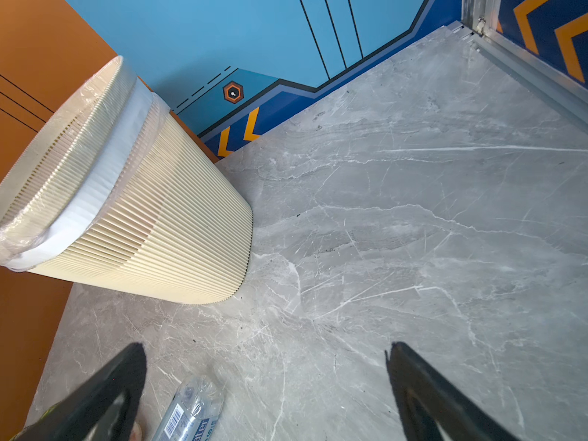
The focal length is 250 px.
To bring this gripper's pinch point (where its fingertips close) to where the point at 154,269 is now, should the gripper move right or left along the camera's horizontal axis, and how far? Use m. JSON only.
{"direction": "left", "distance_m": 0.160}

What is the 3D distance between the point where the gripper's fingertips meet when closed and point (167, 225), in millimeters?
235

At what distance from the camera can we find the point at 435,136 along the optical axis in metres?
0.391

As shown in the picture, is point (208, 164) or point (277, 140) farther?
point (277, 140)

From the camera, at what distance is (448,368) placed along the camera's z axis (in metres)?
0.274

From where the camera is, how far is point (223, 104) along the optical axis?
530 mm

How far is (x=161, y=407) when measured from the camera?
1.278ft

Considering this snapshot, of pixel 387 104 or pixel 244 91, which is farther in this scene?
pixel 244 91

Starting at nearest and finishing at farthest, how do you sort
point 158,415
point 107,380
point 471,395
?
point 107,380 < point 471,395 < point 158,415

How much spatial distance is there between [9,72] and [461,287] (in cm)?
78.6

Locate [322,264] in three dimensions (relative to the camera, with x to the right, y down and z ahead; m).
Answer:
(0.040, 0.061, 0.379)

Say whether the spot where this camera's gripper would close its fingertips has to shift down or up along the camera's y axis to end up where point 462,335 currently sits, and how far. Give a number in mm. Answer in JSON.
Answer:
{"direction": "down", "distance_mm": 63}

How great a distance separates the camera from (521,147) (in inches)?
13.24

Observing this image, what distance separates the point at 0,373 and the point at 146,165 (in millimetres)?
734

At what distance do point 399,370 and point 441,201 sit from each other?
0.307 m

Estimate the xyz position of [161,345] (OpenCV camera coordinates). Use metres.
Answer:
(-0.251, 0.219, 0.444)

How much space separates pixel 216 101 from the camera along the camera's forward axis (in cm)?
52.3

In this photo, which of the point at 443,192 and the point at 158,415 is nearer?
the point at 443,192

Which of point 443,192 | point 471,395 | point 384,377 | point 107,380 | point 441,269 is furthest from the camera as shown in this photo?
point 443,192

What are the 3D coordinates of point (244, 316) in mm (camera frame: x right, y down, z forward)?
(-81, 144, 396)

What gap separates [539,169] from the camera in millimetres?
318

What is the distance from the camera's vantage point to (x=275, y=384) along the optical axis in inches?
13.10

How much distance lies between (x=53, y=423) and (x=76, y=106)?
1.477ft

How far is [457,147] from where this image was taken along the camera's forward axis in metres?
0.369

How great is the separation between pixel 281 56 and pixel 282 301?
1.415 feet

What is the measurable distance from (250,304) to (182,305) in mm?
161

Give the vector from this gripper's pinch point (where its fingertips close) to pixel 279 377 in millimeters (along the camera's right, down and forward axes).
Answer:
(-9, 148, 240)
